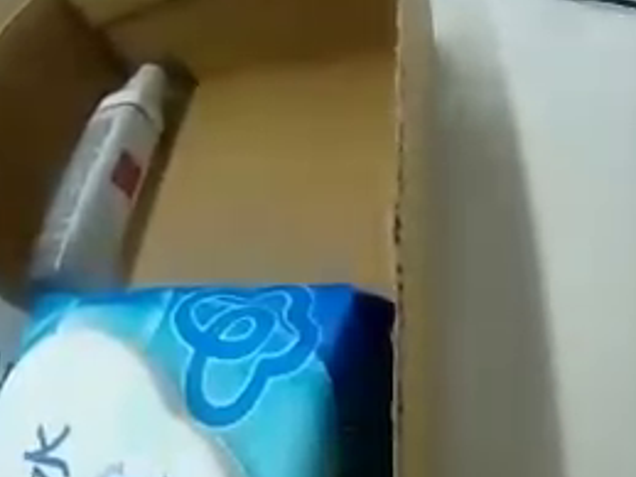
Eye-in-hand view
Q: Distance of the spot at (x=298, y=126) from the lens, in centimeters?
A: 20.3 centimetres
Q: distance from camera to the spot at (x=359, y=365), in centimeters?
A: 9.5 centimetres
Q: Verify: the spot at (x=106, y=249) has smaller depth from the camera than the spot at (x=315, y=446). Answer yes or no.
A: no
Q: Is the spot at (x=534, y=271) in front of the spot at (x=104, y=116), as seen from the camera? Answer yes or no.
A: yes
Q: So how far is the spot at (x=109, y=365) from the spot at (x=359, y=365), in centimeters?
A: 5.0 centimetres
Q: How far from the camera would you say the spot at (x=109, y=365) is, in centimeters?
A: 9.5 centimetres
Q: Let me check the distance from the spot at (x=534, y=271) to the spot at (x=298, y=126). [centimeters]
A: 10.7 centimetres
